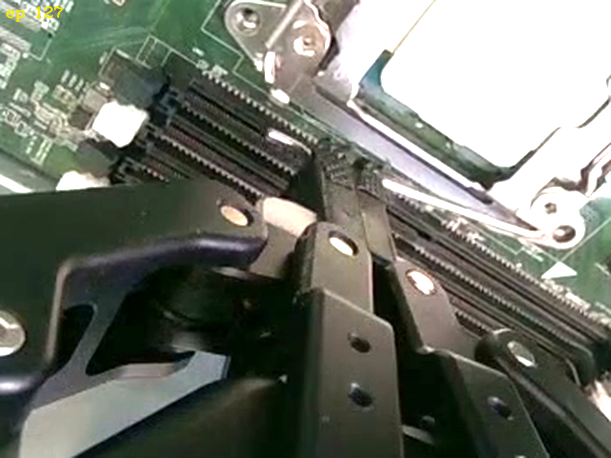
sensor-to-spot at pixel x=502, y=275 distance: 188 mm
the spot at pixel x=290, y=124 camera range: 167 mm
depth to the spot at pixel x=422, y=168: 171 mm
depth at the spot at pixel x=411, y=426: 99 mm
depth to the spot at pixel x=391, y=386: 88 mm
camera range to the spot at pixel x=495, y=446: 85 mm
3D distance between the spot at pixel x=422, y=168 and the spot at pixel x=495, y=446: 95 mm
